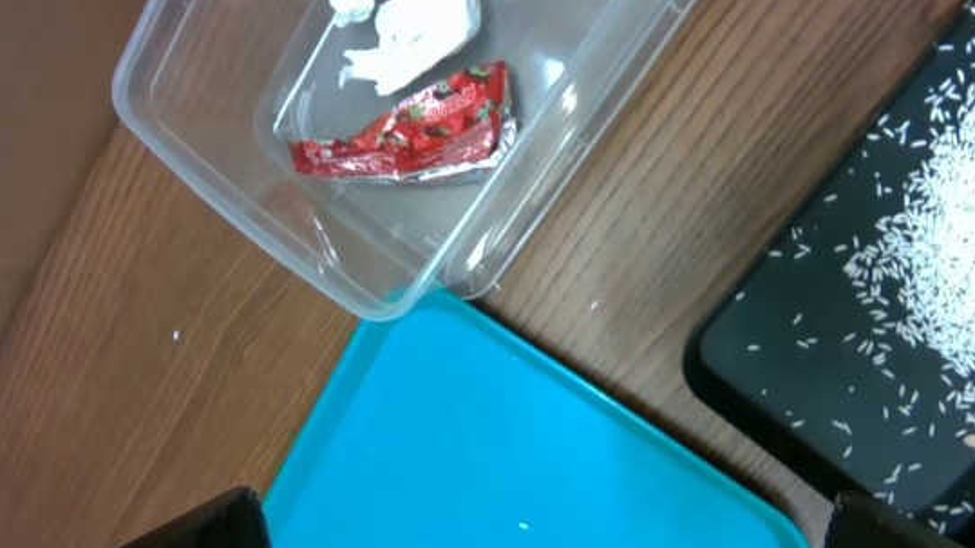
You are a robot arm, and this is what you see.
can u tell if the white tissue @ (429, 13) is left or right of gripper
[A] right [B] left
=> B
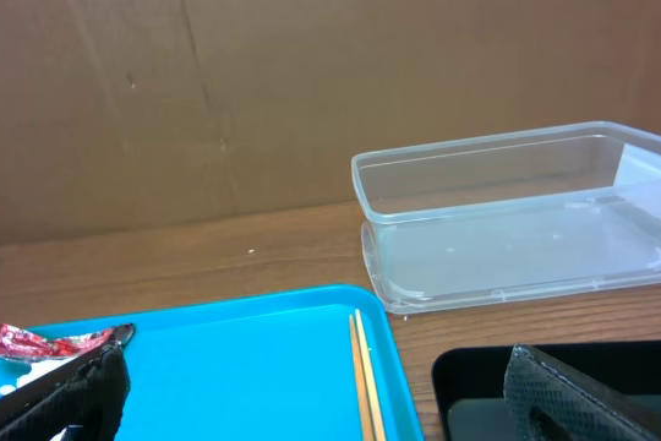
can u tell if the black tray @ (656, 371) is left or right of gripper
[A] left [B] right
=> B
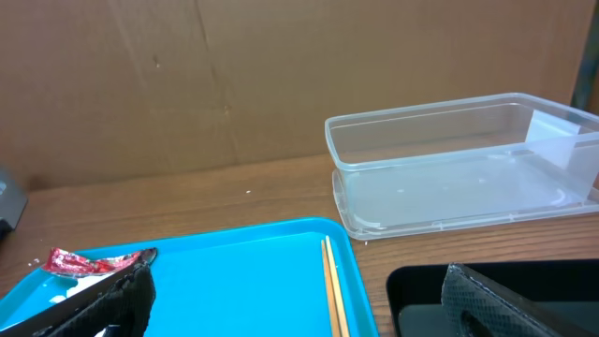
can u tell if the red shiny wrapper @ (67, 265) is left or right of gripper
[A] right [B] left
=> B
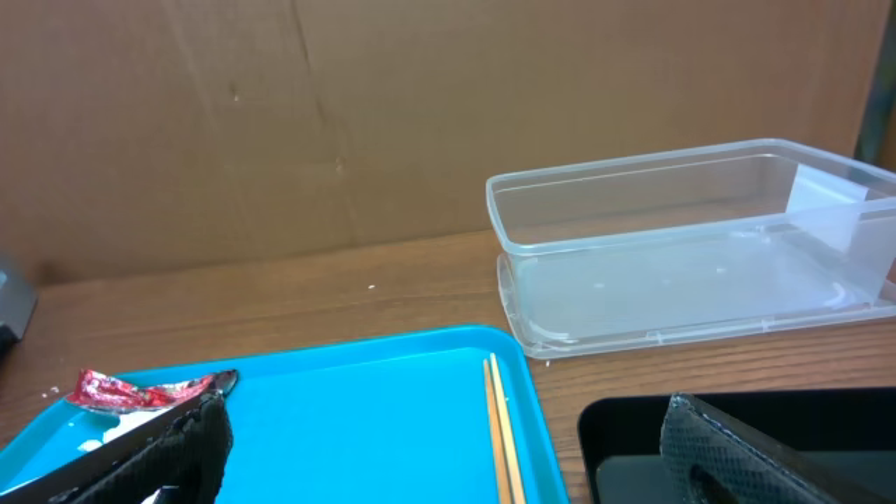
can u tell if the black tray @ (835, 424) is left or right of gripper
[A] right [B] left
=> A
